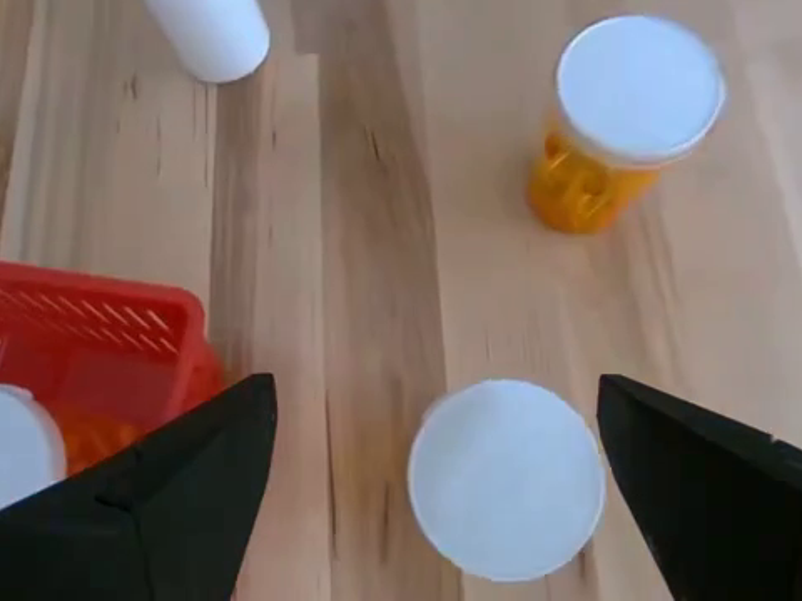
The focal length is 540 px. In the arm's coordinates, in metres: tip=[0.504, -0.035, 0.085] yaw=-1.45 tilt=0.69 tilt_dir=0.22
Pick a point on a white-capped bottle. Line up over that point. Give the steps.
White-capped bottle: at (505, 479)
Spot straight below the gripper: (446, 406)
Offset right in the picture ≈ 0.013 m
Offset up in the picture ≈ -0.016 m
Picture right, in the arm's axes = (cos(yaw), sin(yaw)) = (cos(-1.45), sin(-1.45)) = (0.121, -0.993)
Picture up, in the arm's axes = (-sin(yaw), cos(yaw)) = (0.993, 0.121)
Move = offset right × picture right + offset up × picture up = 0.013 × (0.121, -0.993) + (-0.016) × (0.993, 0.121) = (-0.014, -0.015) m
Target = tip + move = (0.504, -0.035) + (-0.014, -0.015) = (0.490, -0.050) m
Length of the move = √((-0.014)² + (-0.015)²) = 0.021 m
Lined up to begin with (within 0.02 m)? 0.021 ≥ 0.02, so no
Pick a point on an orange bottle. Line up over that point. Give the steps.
Orange bottle: at (627, 117)
Spot straight below the gripper: (446, 406)
Offset right in the picture ≈ 0.052 m
Offset up in the picture ≈ 0.077 m
Picture right, in the arm's axes = (cos(yaw), sin(yaw)) = (cos(-1.45), sin(-1.45)) = (0.121, -0.993)
Picture up, in the arm's axes = (-sin(yaw), cos(yaw)) = (0.993, 0.121)
Move = offset right × picture right + offset up × picture up = 0.052 × (0.121, -0.993) + 0.077 × (0.993, 0.121) = (0.083, -0.042) m
Target = tip + move = (0.504, -0.035) + (0.083, -0.042) = (0.587, -0.077) m
Length of the move = √(0.083² + (-0.042)²) = 0.093 m
Lined up to begin with (within 0.02 m)? 0.093 ≥ 0.02, so no
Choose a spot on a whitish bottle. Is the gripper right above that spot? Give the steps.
Whitish bottle: at (209, 34)
Spot straight below the gripper: (446, 406)
Offset right in the picture ≈ -0.086 m
Offset up in the picture ≈ 0.145 m
Picture right, in the arm's axes = (cos(yaw), sin(yaw)) = (cos(-1.45), sin(-1.45)) = (0.121, -0.993)
Picture up, in the arm's axes = (-sin(yaw), cos(yaw)) = (0.993, 0.121)
Move = offset right × picture right + offset up × picture up = -0.086 × (0.121, -0.993) + 0.145 × (0.993, 0.121) = (0.134, 0.103) m
Target = tip + move = (0.504, -0.035) + (0.134, 0.103) = (0.638, 0.068) m
Length of the move = √(0.134² + 0.103²) = 0.169 m
Lined up (within 0.02 m)? 0.169 ≥ 0.02, so no
